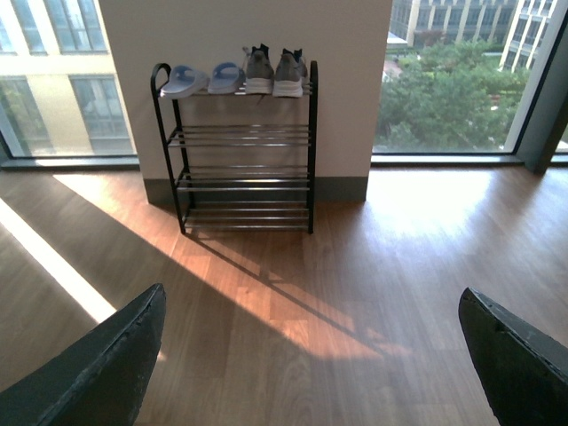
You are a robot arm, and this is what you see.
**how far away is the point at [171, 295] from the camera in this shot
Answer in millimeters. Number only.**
1055

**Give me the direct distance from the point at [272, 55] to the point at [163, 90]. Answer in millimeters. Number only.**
373

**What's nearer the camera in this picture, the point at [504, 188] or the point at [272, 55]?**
point at [272, 55]

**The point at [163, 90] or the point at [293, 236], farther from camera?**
point at [293, 236]

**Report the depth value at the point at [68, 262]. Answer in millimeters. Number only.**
1190

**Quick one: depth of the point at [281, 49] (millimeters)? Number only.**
1160

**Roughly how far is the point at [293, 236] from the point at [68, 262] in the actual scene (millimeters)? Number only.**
776

